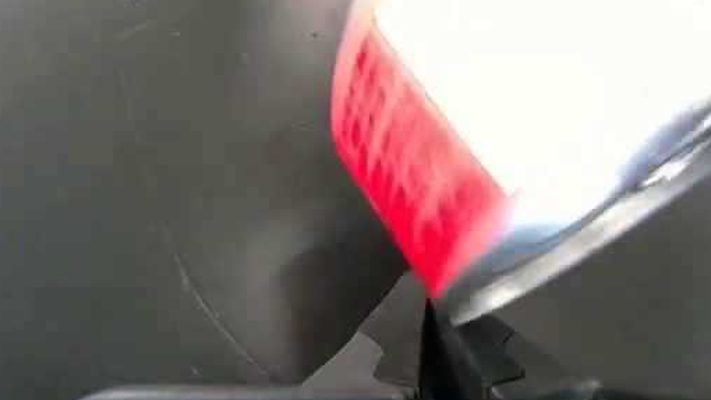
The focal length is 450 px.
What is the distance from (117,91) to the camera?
0.317 ft

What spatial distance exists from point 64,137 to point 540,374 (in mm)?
96

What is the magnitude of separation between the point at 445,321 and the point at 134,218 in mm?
62

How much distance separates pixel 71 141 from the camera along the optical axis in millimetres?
93

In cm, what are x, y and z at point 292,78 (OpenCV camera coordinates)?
(-1.4, -2.7, 10.4)

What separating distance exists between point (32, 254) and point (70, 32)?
0.046 m

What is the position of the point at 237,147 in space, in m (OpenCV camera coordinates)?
(-0.025, -0.011, 0.098)

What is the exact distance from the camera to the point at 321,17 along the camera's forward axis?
111 millimetres

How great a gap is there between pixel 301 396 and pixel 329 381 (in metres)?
0.025

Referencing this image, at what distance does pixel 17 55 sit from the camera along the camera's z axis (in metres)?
0.095

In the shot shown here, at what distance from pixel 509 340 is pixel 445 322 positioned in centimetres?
1.3

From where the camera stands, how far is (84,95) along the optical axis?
0.313 feet

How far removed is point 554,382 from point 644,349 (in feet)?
0.200

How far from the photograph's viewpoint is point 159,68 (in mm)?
99

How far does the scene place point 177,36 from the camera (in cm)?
10.2

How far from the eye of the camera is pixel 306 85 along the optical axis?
10.5 centimetres

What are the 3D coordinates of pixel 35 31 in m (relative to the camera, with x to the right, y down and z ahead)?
(-0.065, -0.034, 0.097)

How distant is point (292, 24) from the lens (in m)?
0.108
